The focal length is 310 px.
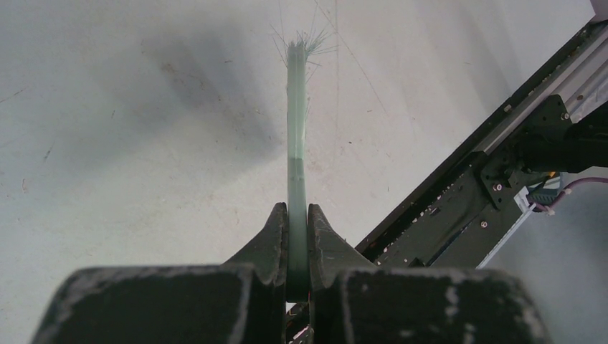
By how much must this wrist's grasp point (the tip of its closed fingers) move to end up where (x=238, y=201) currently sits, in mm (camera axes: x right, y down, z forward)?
(-66, 11, 160)

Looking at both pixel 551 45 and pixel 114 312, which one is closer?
pixel 114 312

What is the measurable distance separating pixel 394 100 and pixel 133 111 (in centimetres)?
28.1

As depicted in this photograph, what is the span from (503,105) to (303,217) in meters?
0.440

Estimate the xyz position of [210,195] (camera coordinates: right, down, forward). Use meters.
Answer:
(-0.093, 0.021, 0.300)

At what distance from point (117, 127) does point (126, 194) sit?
0.198 feet

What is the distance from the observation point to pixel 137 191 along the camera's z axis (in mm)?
278

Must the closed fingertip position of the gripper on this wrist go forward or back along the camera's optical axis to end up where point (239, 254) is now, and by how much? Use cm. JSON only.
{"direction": "back", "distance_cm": 6.5}

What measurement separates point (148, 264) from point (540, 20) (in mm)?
609

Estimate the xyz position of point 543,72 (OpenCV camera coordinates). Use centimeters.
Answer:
(36.2, -15.3, 46.5)

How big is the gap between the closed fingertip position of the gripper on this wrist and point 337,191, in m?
0.202

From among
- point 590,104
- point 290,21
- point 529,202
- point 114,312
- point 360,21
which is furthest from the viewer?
point 590,104

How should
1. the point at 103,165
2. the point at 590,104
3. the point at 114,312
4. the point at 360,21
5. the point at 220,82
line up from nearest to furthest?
the point at 114,312 < the point at 103,165 < the point at 220,82 < the point at 360,21 < the point at 590,104

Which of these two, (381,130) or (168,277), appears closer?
(168,277)

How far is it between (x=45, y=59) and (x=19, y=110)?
0.151 ft

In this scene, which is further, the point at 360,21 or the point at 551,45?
the point at 551,45

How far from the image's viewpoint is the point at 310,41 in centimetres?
33.2

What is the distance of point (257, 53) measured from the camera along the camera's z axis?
1.025 ft

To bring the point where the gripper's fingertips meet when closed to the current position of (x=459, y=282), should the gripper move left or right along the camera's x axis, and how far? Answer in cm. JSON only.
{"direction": "right", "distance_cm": 1.9}

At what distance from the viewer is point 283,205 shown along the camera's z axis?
13.3 cm

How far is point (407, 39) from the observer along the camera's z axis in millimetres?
375

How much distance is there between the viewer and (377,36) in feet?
1.181

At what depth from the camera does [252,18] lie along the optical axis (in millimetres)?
310

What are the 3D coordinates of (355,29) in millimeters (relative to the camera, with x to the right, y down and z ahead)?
(57, -164, 350)

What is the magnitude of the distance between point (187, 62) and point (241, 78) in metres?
0.051

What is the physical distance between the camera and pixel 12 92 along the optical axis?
0.246 metres

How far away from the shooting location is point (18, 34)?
0.807ft
